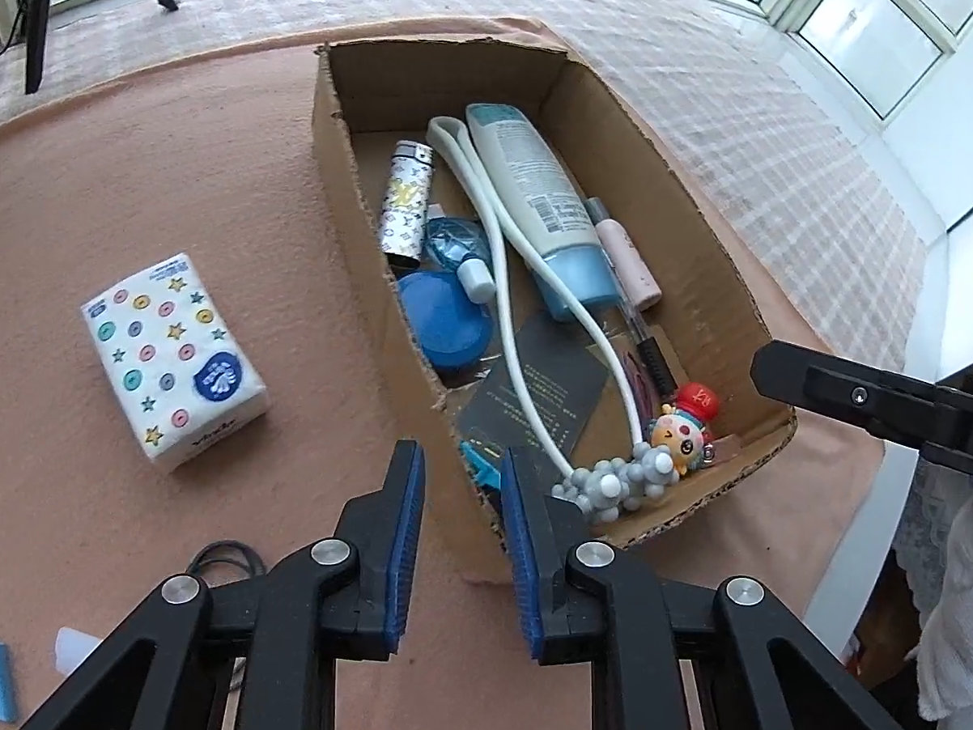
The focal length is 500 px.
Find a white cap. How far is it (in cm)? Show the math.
Pixel: (475, 279)
Opposite edges: (465, 258), (487, 303)
Size in the image = √((487 − 465)² + (303 − 258)²) = 50 px
True size ≈ 2.2 cm
Depth = focal length × true size / size in the image = 500 × 2.2 / 50 = 22.0 cm
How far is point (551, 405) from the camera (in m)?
0.214
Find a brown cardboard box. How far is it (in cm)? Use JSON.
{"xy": [380, 92], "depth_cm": 24.2}
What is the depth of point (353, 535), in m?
0.082
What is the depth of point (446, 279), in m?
0.215
